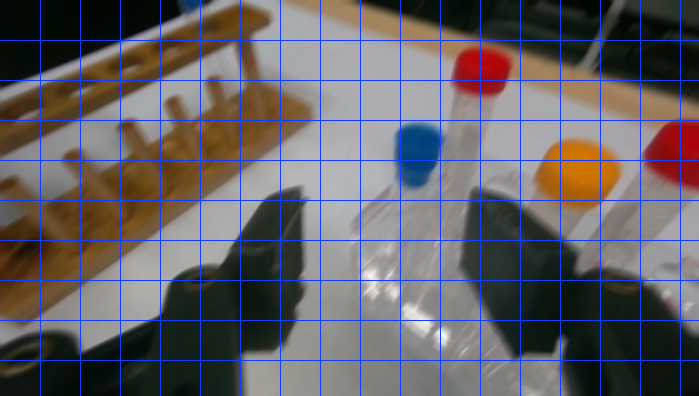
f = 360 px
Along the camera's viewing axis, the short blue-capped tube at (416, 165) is 5in out.
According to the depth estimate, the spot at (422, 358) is 7in from the camera.
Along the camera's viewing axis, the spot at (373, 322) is 8in out.
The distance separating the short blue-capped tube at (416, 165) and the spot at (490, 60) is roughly 2in.
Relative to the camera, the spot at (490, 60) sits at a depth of 5in.
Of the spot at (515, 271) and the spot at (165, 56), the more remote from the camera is the spot at (165, 56).
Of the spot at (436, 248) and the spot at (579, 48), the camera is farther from the spot at (579, 48).
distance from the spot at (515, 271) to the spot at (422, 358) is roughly 5in
